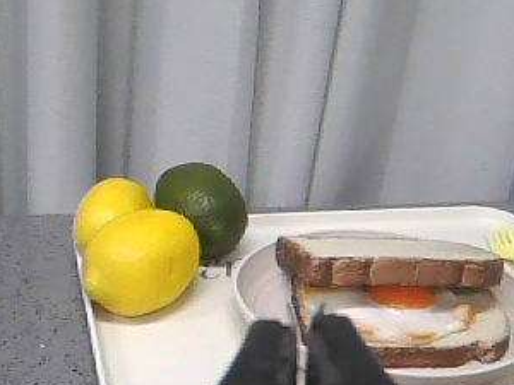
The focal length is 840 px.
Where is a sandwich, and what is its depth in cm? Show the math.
Position in the image: (420, 300)
Opposite edges: (292, 300), (497, 300)
Apparent span = 497 - 292 = 205 px
Real span ~ 13.8 cm
Depth = focal length * real span / apparent span = 840 * 13.8 / 205 = 56.5 cm
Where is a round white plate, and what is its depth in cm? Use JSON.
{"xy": [259, 281], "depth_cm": 58.9}
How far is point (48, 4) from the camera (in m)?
0.636
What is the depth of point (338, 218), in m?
0.712
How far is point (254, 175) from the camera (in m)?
0.748
